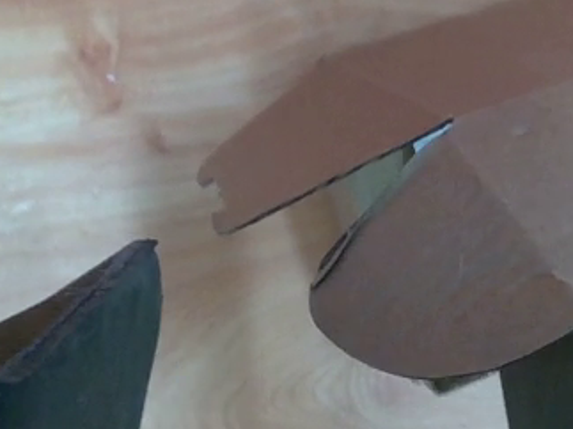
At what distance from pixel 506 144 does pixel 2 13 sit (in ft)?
0.65

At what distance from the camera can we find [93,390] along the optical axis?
0.11 metres

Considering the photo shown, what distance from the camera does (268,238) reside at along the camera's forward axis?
0.862 ft

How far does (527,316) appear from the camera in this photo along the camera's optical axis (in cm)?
10.9

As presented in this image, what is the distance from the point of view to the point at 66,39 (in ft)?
0.85

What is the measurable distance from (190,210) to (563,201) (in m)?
0.17

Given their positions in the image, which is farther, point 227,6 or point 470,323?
point 227,6

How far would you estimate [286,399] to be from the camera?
26.2 cm

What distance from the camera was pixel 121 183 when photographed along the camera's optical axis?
0.26 metres

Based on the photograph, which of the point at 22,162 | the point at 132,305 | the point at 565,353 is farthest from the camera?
the point at 22,162

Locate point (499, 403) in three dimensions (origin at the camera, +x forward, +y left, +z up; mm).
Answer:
(269, -75, -66)

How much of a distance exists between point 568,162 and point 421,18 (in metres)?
0.17

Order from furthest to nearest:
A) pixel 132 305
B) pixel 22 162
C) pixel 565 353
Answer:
pixel 22 162 > pixel 132 305 > pixel 565 353

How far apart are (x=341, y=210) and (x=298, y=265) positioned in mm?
24

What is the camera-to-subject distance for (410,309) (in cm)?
11.8

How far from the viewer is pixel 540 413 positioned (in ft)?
0.38

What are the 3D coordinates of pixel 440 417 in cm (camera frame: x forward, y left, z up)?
(26.7, -5.4, -7.0)

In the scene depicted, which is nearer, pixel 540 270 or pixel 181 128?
pixel 540 270

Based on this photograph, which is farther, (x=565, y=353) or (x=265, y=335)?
(x=265, y=335)

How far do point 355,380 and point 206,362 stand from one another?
0.167 ft

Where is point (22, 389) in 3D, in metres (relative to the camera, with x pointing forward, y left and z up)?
(0.084, 0.028, -0.018)

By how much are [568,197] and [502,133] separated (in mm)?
15

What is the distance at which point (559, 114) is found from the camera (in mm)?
119
